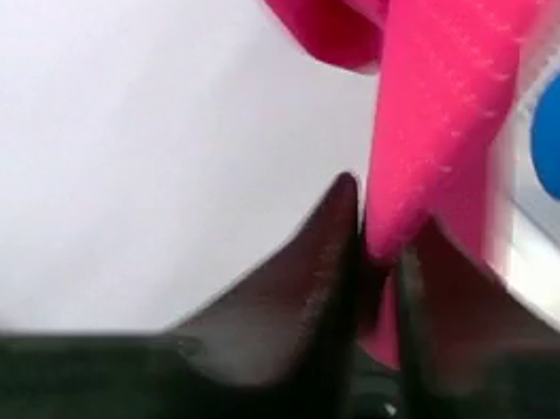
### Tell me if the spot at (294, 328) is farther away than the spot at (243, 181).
Nope

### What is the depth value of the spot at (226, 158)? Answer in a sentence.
It's roughly 64.8 cm from the lens.

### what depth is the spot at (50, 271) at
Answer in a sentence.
It's 67.7 cm away.

